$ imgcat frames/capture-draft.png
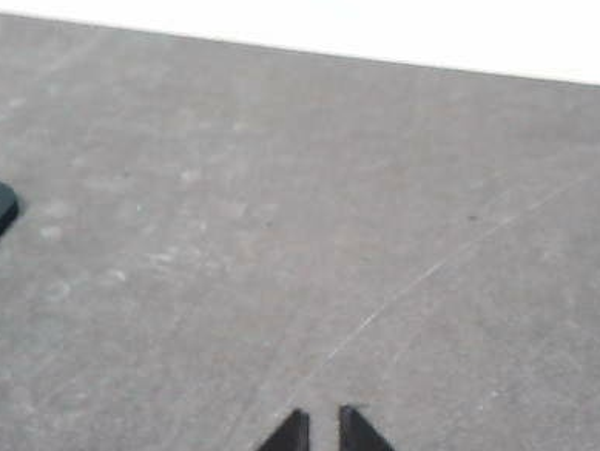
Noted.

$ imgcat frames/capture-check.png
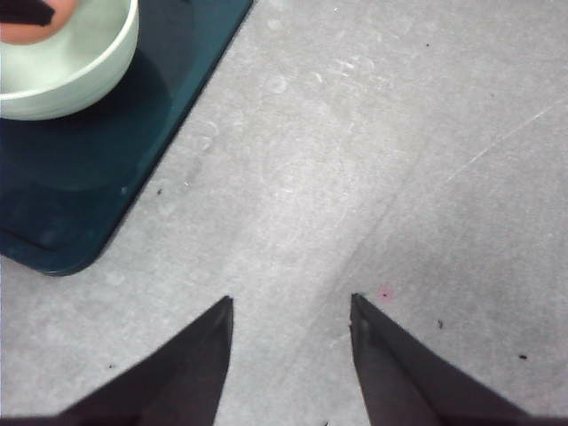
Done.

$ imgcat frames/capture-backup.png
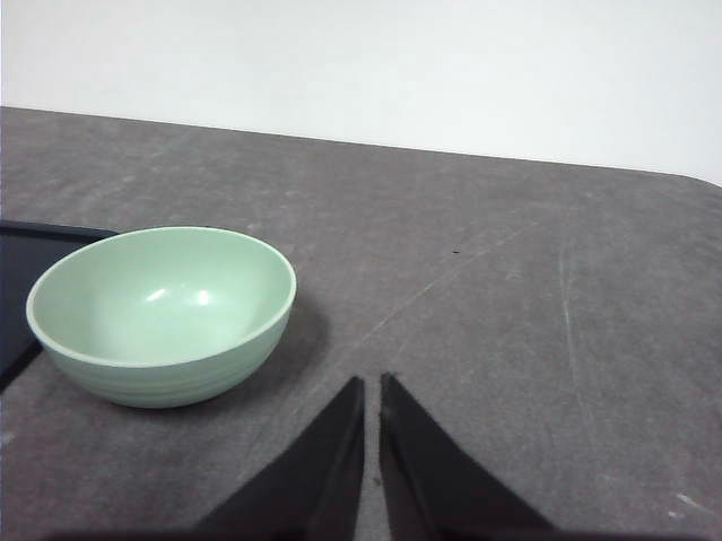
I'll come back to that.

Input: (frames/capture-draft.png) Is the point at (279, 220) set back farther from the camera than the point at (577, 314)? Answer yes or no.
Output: Yes.
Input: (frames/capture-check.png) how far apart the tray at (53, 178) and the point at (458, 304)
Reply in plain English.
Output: Roughly 10.5 inches in a straight line.
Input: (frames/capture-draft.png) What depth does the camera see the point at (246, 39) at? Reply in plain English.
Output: Approximately 27.7 inches.
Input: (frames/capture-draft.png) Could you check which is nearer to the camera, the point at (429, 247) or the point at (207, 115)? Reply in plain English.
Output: It's the point at (429, 247).
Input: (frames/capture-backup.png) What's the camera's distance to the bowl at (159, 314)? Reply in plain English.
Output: About 13.4 inches.
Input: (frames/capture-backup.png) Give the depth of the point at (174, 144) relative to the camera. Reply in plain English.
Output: It's roughly 25.6 inches from the lens.
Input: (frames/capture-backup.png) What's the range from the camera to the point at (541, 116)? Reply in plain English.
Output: 26.5 inches.
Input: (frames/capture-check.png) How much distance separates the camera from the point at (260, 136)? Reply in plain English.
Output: Looks like 11.1 inches.
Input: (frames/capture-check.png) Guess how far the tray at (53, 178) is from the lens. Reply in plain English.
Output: 9.9 inches, roughly.
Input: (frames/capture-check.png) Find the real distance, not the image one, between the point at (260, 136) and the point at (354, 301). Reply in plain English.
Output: They're about 7.3 inches apart.
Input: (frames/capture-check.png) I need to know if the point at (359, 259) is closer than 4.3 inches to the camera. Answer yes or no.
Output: No.
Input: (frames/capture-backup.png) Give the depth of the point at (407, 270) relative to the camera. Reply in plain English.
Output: Estimated at 16.9 inches.
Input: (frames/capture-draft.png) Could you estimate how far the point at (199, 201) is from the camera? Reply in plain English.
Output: 17.4 inches.
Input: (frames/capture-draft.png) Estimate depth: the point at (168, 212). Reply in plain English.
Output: Depth: 16.8 inches.
